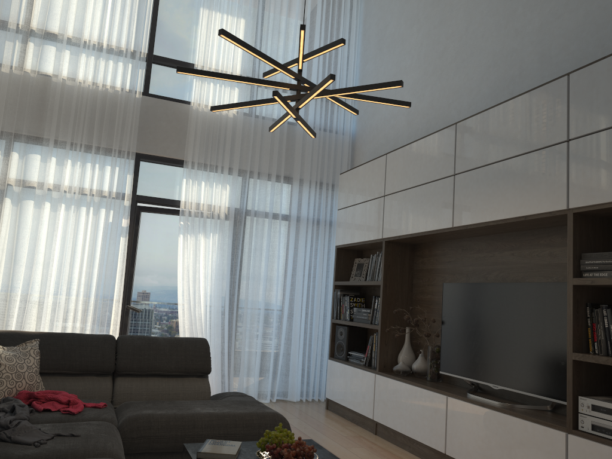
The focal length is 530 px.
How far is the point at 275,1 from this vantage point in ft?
20.0

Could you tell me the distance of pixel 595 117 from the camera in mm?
2815

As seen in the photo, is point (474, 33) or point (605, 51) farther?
point (474, 33)

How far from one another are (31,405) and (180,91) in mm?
3861

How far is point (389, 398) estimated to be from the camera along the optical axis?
4.35 m

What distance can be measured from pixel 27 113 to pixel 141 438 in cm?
353

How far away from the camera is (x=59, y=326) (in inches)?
193

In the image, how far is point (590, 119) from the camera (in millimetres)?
2844

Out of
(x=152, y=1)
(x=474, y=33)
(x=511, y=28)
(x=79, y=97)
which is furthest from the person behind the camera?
(x=152, y=1)

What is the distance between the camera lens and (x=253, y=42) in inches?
231

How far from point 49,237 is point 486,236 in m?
3.85

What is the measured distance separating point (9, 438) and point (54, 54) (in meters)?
4.13

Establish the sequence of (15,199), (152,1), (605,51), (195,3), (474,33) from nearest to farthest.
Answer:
(605,51)
(474,33)
(15,199)
(152,1)
(195,3)

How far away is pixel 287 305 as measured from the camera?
18.9 ft

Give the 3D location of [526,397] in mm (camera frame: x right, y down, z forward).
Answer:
(1438, 1095, 3450)

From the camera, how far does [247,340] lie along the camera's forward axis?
18.5 ft

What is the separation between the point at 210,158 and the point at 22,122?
1.82 metres

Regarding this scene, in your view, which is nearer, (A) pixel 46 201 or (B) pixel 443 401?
(B) pixel 443 401

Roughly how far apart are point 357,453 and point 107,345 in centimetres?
196

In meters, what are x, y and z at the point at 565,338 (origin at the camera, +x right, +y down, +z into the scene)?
(1.50, 0.63, 3.07)

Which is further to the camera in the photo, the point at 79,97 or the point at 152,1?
the point at 152,1

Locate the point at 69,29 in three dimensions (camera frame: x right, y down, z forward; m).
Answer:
(-2.37, -2.00, 5.31)

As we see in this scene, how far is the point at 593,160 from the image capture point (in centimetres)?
280
